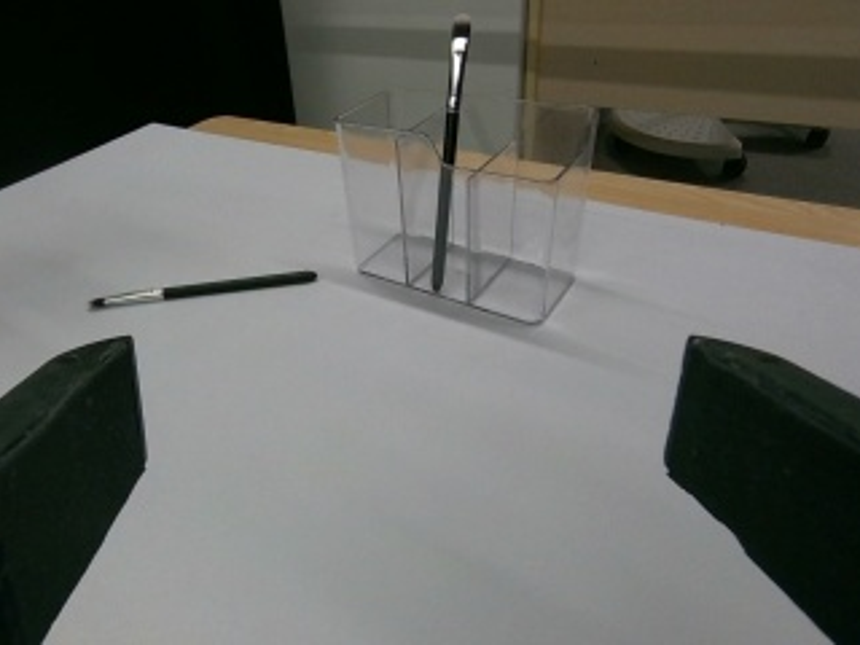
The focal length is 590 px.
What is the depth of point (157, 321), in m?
0.369
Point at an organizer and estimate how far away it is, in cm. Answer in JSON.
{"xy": [495, 245], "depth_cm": 30.4}
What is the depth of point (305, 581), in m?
0.219
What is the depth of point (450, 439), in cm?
26.5
